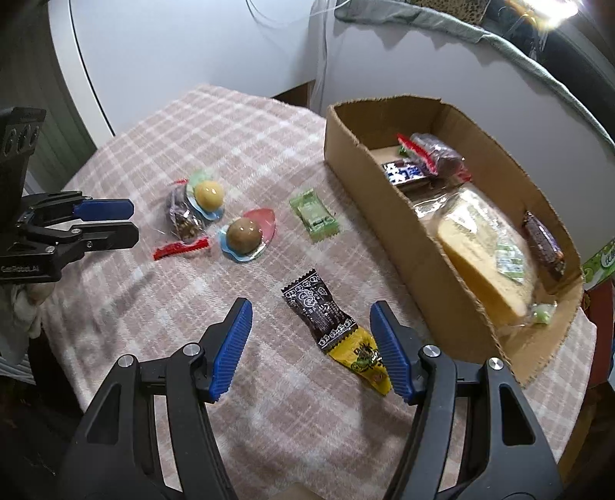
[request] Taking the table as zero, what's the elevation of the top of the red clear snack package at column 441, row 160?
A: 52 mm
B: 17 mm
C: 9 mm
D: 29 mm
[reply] A: 52 mm
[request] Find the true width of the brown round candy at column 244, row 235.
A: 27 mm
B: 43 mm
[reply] A: 27 mm
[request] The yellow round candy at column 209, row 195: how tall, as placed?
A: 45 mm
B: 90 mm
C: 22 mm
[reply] C: 22 mm
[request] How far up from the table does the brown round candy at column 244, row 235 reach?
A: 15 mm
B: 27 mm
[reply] A: 15 mm
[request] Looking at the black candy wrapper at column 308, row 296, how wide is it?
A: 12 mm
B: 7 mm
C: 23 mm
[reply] C: 23 mm
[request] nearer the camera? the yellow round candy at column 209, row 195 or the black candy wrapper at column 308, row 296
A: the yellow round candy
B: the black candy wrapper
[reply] B: the black candy wrapper
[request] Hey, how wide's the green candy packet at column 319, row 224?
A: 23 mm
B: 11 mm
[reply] A: 23 mm
